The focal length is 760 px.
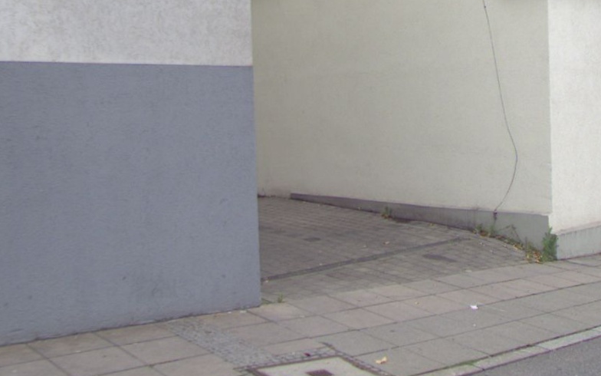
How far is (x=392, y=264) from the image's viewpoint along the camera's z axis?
895 centimetres

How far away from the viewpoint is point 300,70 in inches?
554

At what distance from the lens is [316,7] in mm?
13528

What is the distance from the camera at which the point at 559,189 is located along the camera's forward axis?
10092 millimetres

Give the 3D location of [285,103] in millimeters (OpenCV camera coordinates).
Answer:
(-272, -1565, 14534)

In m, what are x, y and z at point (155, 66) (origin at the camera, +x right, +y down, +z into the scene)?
(-1.18, -0.96, 6.23)

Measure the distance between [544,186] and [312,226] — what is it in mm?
3362

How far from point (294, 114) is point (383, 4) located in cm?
301

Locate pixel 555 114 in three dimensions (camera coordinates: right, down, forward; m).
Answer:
(3.40, -0.94, 9.98)

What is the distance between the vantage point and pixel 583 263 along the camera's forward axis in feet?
31.7

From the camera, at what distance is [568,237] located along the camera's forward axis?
1003 cm

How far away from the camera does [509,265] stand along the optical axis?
9159mm

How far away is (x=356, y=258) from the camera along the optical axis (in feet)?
30.3

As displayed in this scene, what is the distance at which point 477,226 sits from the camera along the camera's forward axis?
1095 centimetres

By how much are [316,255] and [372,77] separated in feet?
14.0
